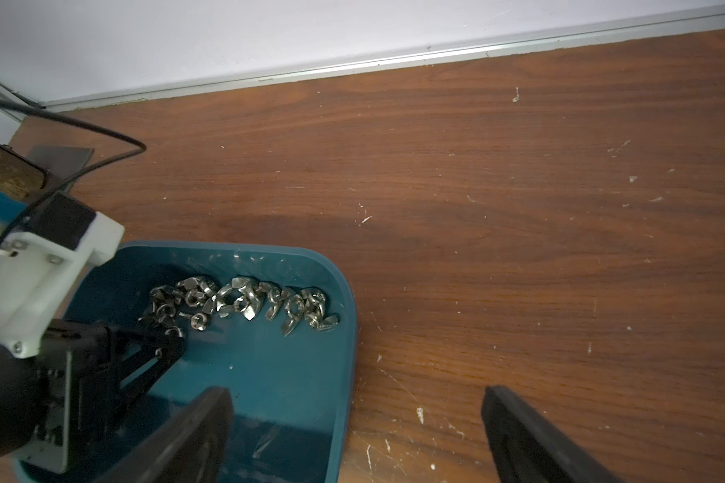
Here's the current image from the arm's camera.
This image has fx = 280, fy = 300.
Operator: Ignoring left-right and up-down, how far ahead of the fingers along the approach axis is the storage box seen at (280, 383)?
a: 2.5 in
b: 3.7 in
Robot: b
Operator: Can you confirm the jaws are lined up with the storage box seen at (280, 383) to within 2 in?
a: Yes
b: No
Robot: b
